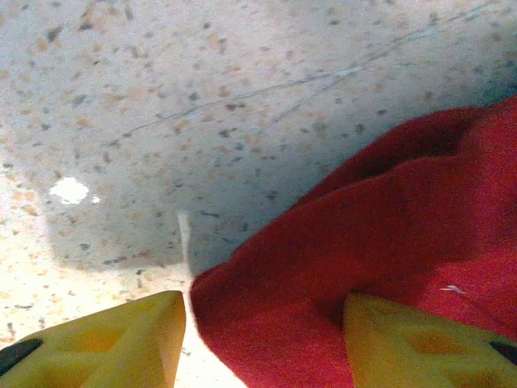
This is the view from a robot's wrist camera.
gripper lateral delta to the red cloth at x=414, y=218: right: 38 millimeters
gripper-frame up/down to the red cloth: up: 31 millimeters
measured depth of the red cloth: 79 millimeters
